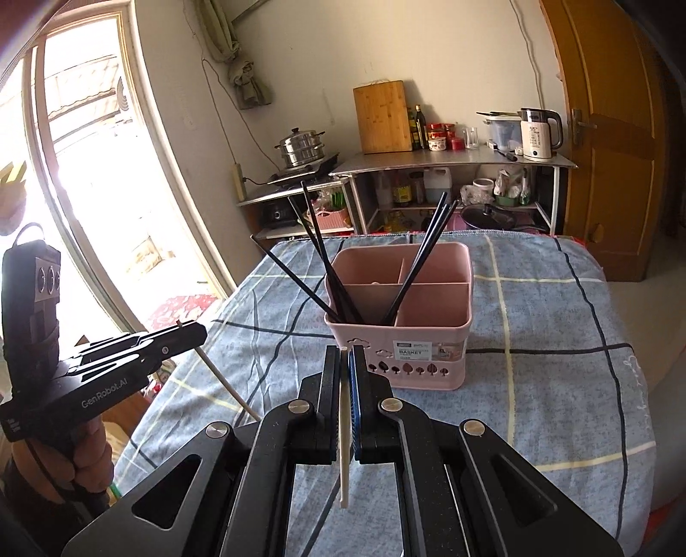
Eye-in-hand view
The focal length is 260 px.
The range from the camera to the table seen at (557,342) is 0.26 m.
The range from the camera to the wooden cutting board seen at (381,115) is 1.28 m.
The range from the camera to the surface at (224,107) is 1.23 m.
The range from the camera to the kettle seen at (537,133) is 0.72 m.
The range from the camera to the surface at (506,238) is 0.47 m.
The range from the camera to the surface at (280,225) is 1.63 m.
